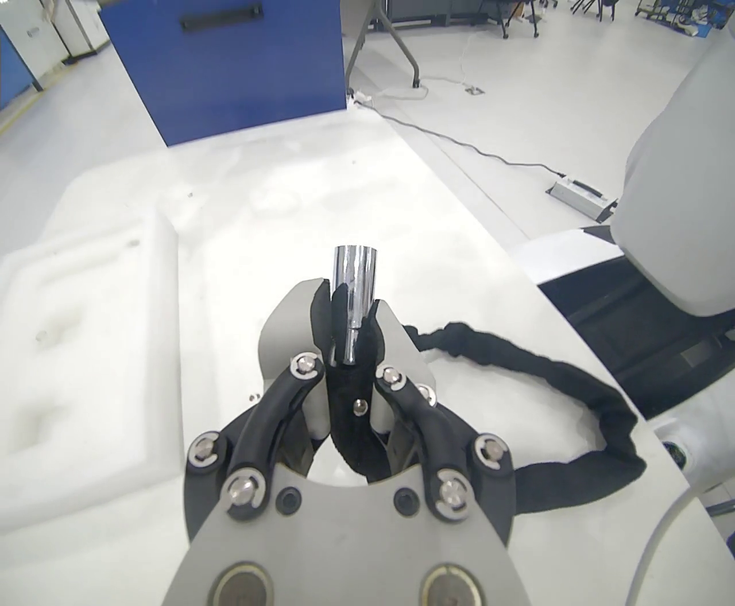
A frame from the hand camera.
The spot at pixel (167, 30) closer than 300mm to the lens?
no

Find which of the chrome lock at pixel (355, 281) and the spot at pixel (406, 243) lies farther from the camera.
The spot at pixel (406, 243) is farther.

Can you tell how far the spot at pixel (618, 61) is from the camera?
The spot at pixel (618, 61) sits about 2518mm away.

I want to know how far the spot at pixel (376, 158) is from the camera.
It's roughly 433mm from the lens.

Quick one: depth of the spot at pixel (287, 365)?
Close to 97mm.

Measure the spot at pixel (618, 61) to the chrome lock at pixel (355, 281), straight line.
Somewhere around 4514mm.

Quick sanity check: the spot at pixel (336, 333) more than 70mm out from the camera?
yes

